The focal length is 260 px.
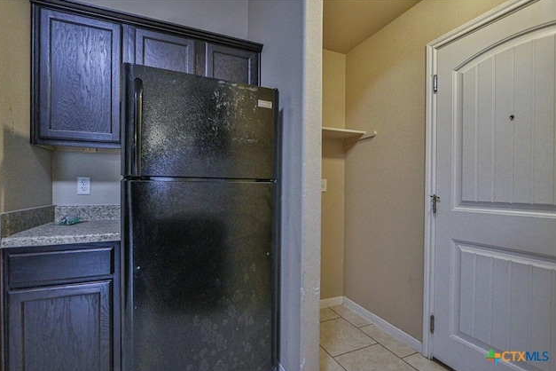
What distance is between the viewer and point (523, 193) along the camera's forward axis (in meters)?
1.28

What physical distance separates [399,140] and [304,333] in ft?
4.96

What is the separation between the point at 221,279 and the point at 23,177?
1.17 meters

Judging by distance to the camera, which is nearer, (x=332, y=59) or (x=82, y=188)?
(x=82, y=188)

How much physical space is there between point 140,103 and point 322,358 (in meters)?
1.87

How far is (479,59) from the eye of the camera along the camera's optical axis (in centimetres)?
147

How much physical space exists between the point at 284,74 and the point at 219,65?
1.72 feet

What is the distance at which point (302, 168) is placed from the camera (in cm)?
127

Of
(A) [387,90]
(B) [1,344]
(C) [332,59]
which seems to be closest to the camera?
(B) [1,344]

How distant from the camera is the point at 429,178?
5.68 ft

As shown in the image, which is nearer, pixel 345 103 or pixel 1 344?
pixel 1 344

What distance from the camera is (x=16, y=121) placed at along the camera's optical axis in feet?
4.15

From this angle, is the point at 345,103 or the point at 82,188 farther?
the point at 345,103

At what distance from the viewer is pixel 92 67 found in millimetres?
1451

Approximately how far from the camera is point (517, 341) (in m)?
1.31

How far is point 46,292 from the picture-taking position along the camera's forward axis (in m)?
1.15

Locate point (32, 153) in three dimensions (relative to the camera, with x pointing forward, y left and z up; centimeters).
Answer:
(141, 136, 17)

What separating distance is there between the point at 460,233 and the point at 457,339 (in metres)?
0.65

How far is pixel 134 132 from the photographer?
3.56 ft

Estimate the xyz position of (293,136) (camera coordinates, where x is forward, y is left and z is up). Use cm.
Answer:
(137, -8, 26)

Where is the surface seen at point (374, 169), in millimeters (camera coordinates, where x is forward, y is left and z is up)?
(2197, -830, 133)

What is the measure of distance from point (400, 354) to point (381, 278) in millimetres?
536

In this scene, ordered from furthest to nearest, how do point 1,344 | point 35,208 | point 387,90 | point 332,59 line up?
point 332,59 > point 387,90 > point 35,208 > point 1,344
